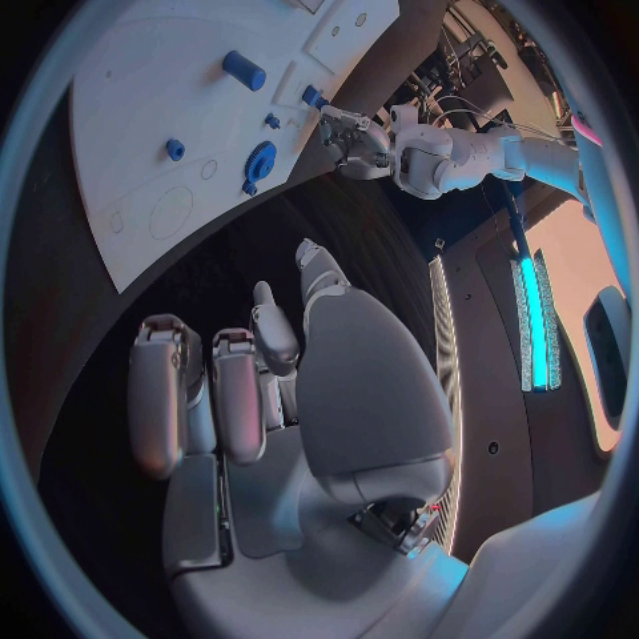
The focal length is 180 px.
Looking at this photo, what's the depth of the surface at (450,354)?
That's 1.32 meters.
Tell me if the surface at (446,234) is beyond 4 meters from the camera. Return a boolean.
False
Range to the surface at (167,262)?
Depth: 0.21 meters.
